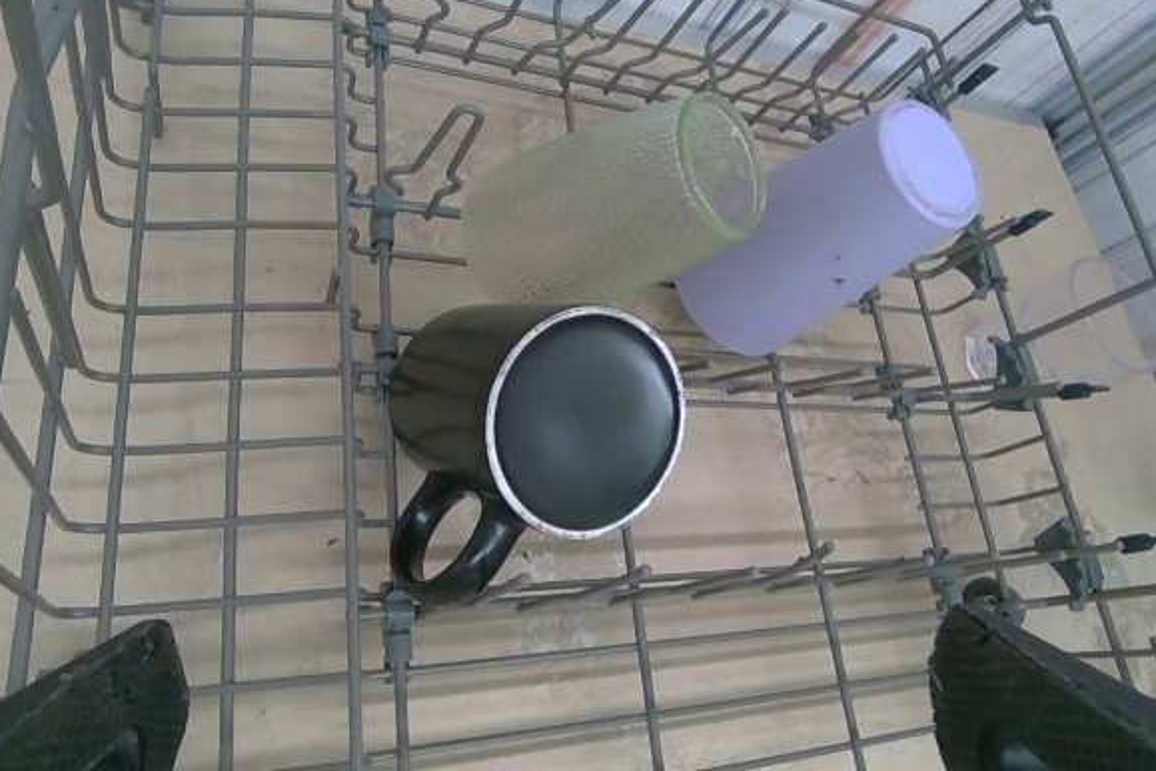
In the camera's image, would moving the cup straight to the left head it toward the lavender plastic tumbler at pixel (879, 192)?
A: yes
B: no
B
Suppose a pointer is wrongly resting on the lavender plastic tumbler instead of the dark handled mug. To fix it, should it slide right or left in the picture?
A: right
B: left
B
